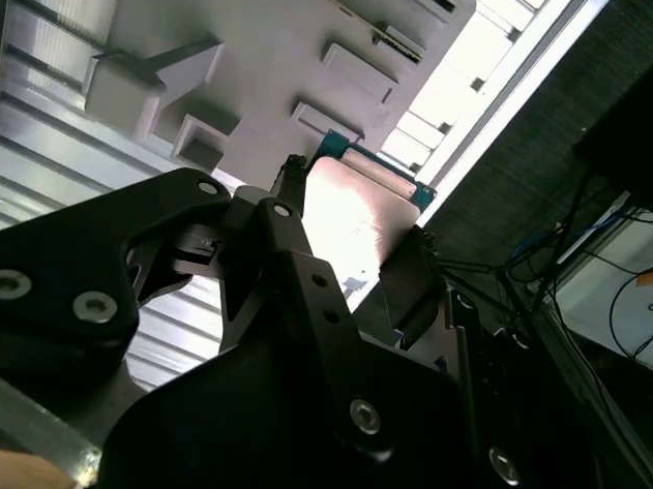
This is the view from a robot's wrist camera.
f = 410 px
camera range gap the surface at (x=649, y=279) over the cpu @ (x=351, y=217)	109.8 cm.
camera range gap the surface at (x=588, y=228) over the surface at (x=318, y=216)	90.2 cm.
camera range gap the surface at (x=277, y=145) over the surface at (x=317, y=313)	25.9 cm.
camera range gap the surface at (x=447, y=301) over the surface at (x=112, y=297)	5.0 cm.
